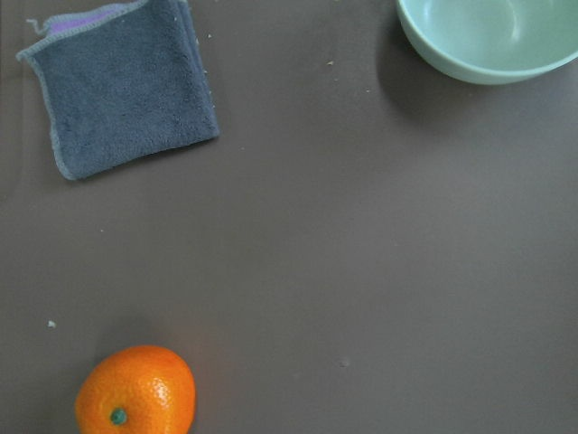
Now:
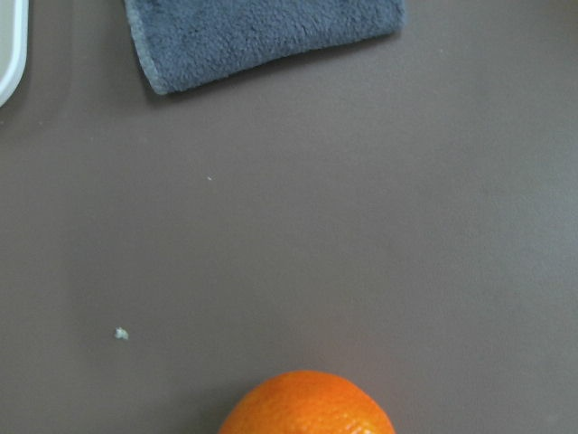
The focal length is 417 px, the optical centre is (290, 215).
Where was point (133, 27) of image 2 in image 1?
[53, 141]
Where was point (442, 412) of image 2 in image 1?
[231, 370]
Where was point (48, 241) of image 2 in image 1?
[9, 269]
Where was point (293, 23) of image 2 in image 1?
[146, 137]
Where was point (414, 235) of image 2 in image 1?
[220, 265]
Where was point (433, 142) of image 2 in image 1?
[234, 207]
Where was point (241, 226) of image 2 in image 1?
[119, 260]
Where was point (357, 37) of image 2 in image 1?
[187, 143]
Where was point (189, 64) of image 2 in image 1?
[85, 164]
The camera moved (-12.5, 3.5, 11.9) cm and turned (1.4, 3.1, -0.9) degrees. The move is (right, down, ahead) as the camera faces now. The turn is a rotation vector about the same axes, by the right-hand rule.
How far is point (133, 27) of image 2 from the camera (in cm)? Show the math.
In image 1: (53, 141)
Lens distortion: small
With the camera's turn undone = (53, 141) rotated by (-1.4, -3.1, 0.9) degrees = (24, 145)
Parallax in y = 145 - 27 = 118 px
Pixels from centre = 145 - 215 = -70 px
Depth = (focal length · move down - pixels from centre · move ahead) / parallax = (417 · 3.5 - (-70) · 11.9) / 118 = (1459.5 - (-833)) / 118 = 2292.5 / 118 = 19.4 cm
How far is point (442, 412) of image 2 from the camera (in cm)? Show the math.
In image 1: (231, 370)
Lens distortion: small
With the camera's turn undone = (231, 370) rotated by (-1.4, -3.1, 0.9) degrees = (205, 382)
Parallax in x = 205 - 442 = -237 px
Pixels from centre = 205 - 290 = -85 px
Depth = (focal length · move right - pixels from centre · move ahead) / parallax = (417 · (-12.5) - (-85) · 11.9) / (-237) = (-5212.5 - (-1011.5)) / (-237) = -4201 / (-237) = 17.7 cm
